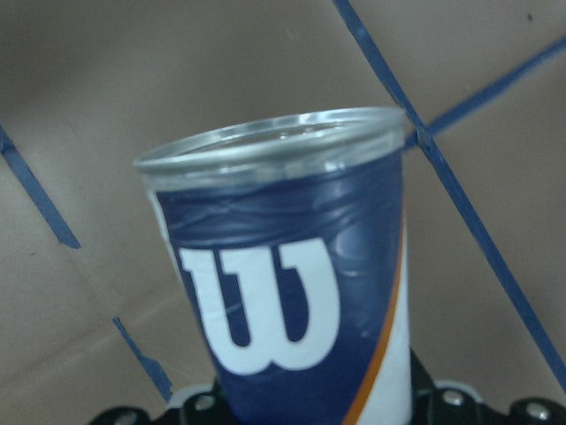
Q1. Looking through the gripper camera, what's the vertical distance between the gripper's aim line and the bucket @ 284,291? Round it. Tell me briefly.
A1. Move 4 cm up.

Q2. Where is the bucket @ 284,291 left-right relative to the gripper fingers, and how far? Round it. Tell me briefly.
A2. For the bucket @ 284,291: 1 cm to the left.

